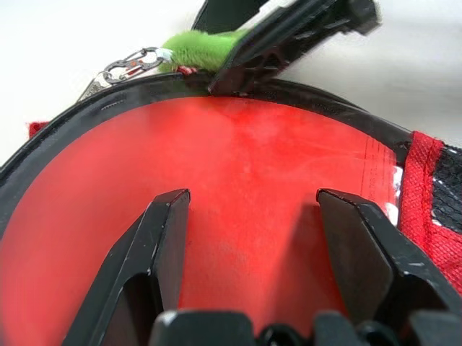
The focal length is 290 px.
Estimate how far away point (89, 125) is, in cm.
13.5
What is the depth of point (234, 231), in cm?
10.4
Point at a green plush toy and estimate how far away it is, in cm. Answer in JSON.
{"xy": [198, 50], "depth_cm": 14.6}
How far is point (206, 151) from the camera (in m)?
0.130
